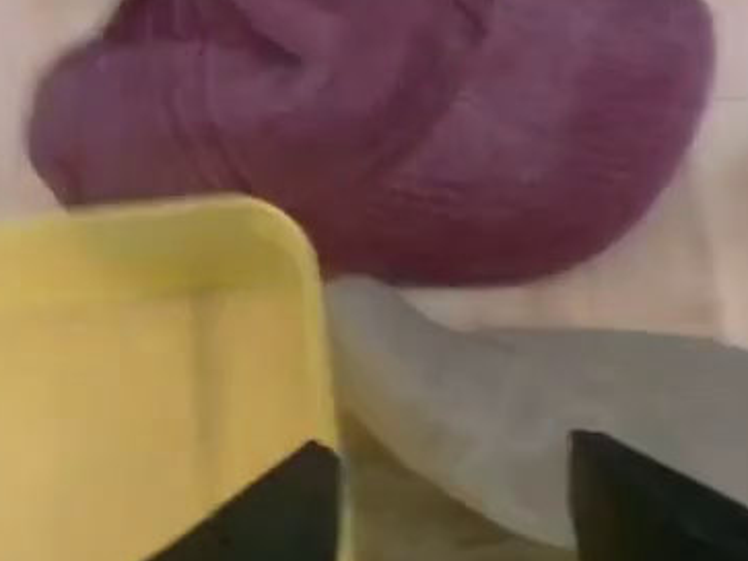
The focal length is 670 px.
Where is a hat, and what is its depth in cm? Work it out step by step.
Pixel: (450, 100)
Edges: (31, 120), (695, 120)
Apparent span = 695 - 31 = 664 px
Actual span ≈ 19.4 cm
Depth = focal length * actual span / apparent span = 670 * 19.4 / 664 = 19.6 cm
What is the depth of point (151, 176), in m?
0.18
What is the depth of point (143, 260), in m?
0.19
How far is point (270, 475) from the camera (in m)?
0.09
